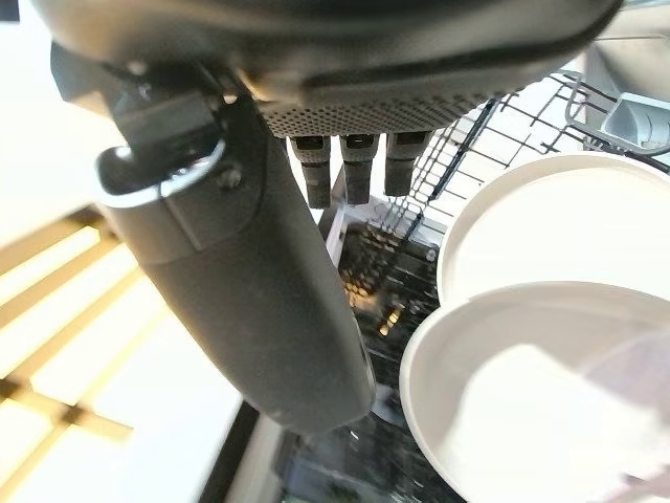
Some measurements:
Please report the distance between the lens and the surface at (448, 430). Use a full sentence.
In this image, the depth of the surface at (448, 430) is roughly 25.2 cm.
Depth estimate for the surface at (623, 365), please. Use a full sentence.
The distance from the camera to the surface at (623, 365) comes out to 21.4 cm.
More than 40 cm between the camera and the surface at (484, 245)? True or false?
false
Tell me how far into the scene the surface at (574, 223) sits, measured from the camera. Use a full sentence.
The camera sees the surface at (574, 223) at a depth of 27.1 cm.
Estimate the distance from the camera to the surface at (206, 283). Use a full sentence.
From the viewpoint of this photo, the surface at (206, 283) is 6.1 cm away.
Compute the depth difference, the surface at (326, 399) minus the surface at (387, 121). Use a full sentence.
The surface at (326, 399) is more remote from the camera than the surface at (387, 121) by 2.2 cm.
what is distance between the surface at (387, 121) and the surface at (206, 283)
Use a full sentence.
As the crow flies, the surface at (387, 121) to the surface at (206, 283) is 5.2 cm.
